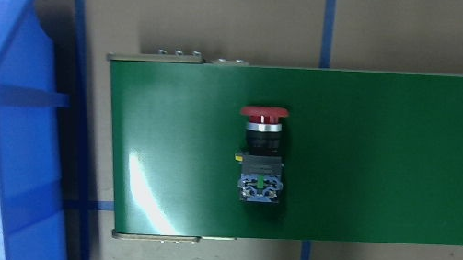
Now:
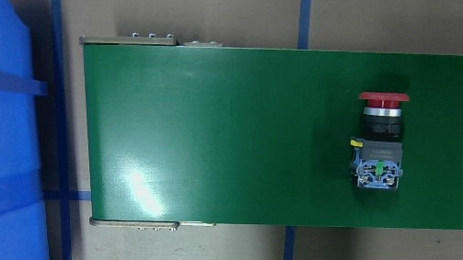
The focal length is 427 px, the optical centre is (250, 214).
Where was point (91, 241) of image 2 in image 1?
[109, 250]
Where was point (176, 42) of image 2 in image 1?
[202, 60]
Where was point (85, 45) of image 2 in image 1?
[112, 61]
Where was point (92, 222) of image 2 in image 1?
[114, 235]
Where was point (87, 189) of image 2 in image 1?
[108, 200]
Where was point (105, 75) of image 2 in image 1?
[131, 92]
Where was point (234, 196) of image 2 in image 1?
[255, 211]
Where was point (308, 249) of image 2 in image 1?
out of view
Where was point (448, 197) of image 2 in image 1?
out of view
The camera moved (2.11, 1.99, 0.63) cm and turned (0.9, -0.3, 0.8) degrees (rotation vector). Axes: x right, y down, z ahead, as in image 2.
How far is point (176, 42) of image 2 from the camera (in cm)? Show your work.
Match in image 1: (202, 60)
Lens distortion: small
Without the rotation = (202, 60) rotated by (-0.9, 0.3, -0.8) degrees = (202, 68)
Parallax in x = 202 − 176 = 26 px
Pixels from centre = 202 − 250 = -48 px
Depth = (focal length × move right − pixels from centre × move ahead) / parallax = (427 × 2.11 − (-48) × 0.63) / 26 = (900.97 − (-30.24)) / 26 = 931.21 / 26 = 35.8 cm
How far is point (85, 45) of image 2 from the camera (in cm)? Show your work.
Match in image 1: (112, 61)
Lens distortion: small
Without the rotation = (112, 61) rotated by (-0.9, 0.3, -0.8) degrees = (113, 71)
Parallax in x = 113 − 85 = 28 px
Pixels from centre = 113 − 250 = -137 px
Depth = (focal length × move right − pixels from centre × move ahead) / parallax = (427 × 2.11 − (-137) × 0.63) / 28 = (900.97 − (-86.31)) / 28 = 987.28 / 28 = 35.3 cm
